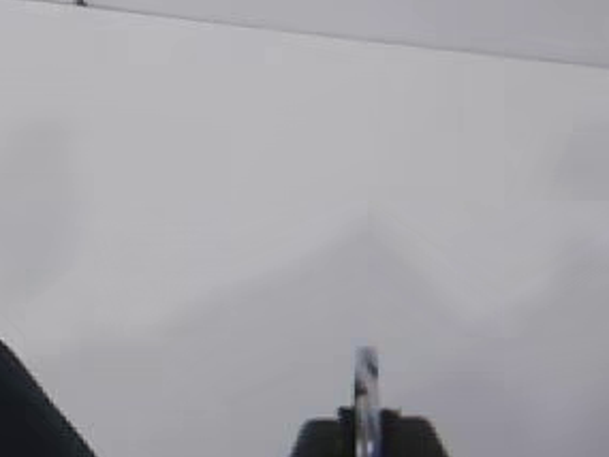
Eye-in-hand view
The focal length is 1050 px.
the spot at pixel [39, 242] distance from viewpoint = 47.8 cm
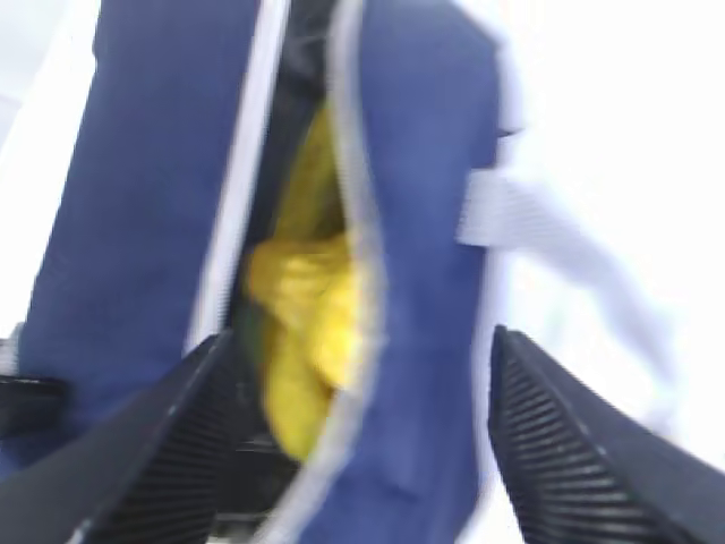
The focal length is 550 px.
the spot at pixel [185, 384] distance from viewpoint = 9.4 cm
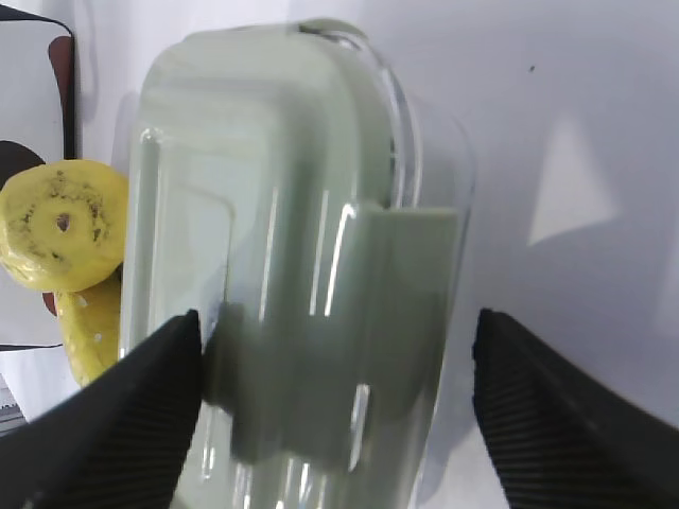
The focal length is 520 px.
the lunch box located at [286, 276] distance from viewpoint = 10.3 cm
